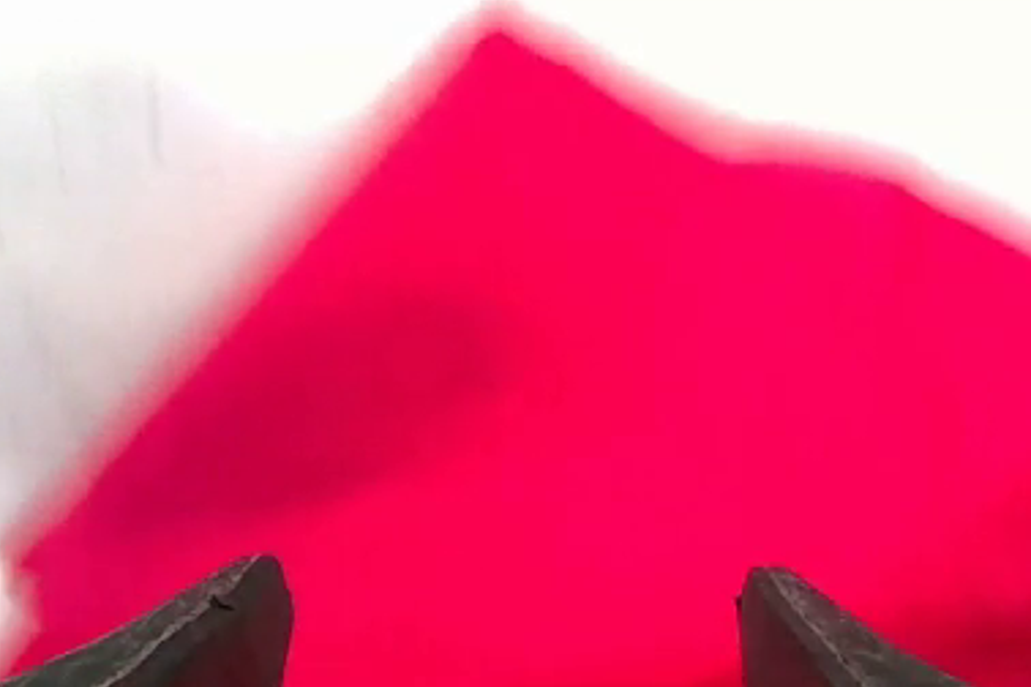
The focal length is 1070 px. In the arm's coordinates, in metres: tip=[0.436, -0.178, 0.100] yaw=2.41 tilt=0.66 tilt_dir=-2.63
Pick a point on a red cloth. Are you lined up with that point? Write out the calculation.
Red cloth: pixel (587, 363)
Going straight down, the gripper lands at: (433, 452)
Gap right in the image: about 0.032 m
Gap up in the image: about 0.018 m
Image right, in the arm's axes = (cos(yaw), sin(yaw)) = (cos(2.41), sin(2.41)) = (-0.744, 0.668)
Image up, in the arm's axes = (-sin(yaw), cos(yaw)) = (-0.668, -0.744)
Move = gap right * image right + gap up * image up = 0.032 * (-0.744, 0.668) + 0.018 * (-0.668, -0.744) = (-0.036, 0.008) m
Goal = tip + move = (0.436, -0.178) + (-0.036, 0.008) = (0.400, -0.170) m
Distance to move = sqrt((-0.036)^2 + 0.008^2) = 0.037 m
Lined up (within 0.02 m)? 0.037 >= 0.02, so no
